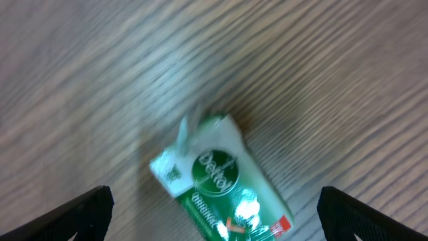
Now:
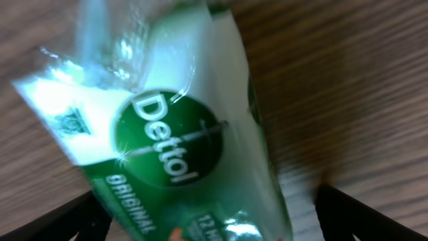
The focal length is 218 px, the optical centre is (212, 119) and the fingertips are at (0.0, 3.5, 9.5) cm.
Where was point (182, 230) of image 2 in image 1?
[231, 219]
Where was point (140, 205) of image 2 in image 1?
[209, 209]
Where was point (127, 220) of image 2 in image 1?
[203, 222]
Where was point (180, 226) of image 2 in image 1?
[230, 217]
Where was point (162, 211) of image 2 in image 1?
[219, 209]
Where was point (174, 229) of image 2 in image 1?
[227, 220]
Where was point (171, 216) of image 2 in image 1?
[224, 212]
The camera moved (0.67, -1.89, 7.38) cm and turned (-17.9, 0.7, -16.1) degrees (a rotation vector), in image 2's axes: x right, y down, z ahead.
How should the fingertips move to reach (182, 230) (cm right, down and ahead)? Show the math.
In image 1: (231, 219)
Lens distortion: small
With the camera's turn undone = (231, 219) rotated by (17.9, -0.7, 16.1) degrees = (210, 146)
Disparity in y = 146 − 230 = -84 px
Pixels from centre = 146 − 119 = 27 px
Depth = (focal length × move down − pixels from centre × move ahead) / disparity = (218 × (-1.89) − 27 × 7.38) / (-84) = (-412.02 − 199.26) / (-84) = -611.28 / (-84) = 7.3 cm
Right of the camera = (x − centre x) × depth / focal length = (182 − 212) × 7.3 / 218 = -1.0 cm
Down from the camera = (y − centre y) × depth / focal length = (230 − 119) × 7.3 / 218 = 3.7 cm
From the fingertips = (right, down, depth) − fingertips = (-1.0, 3.7, 7.3) − (0.0, 3.5, 9.5) = (-1.0, 0.2, -2.2) cm
Would the fingertips close on that exact spot? yes
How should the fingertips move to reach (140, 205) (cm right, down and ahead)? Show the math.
In image 1: (209, 209)
Lens distortion: small
With the camera's turn undone = (209, 209) rotated by (17.9, -0.7, 16.1) degrees = (193, 133)
Disparity in y = 133 − 205 = -72 px
Pixels from centre = 133 − 119 = 14 px
Depth = (focal length × move down − pixels from centre × move ahead) / disparity = (218 × (-1.89) − 14 × 7.38) / (-72) = (-412.02 − 103.32) / (-72) = -515.34 / (-72) = 7.2 cm
Right of the camera = (x − centre x) × depth / focal length = (140 − 212) × 7.2 / 218 = -2.4 cm
Down from the camera = (y − centre y) × depth / focal length = (205 − 119) × 7.2 / 218 = 2.8 cm
From the fingertips = (right, down, depth) − fingertips = (-2.4, 2.8, 7.2) − (0.0, 3.5, 9.5) = (-2.4, -0.7, -2.3) cm
Would the fingertips close on that exact spot? maybe
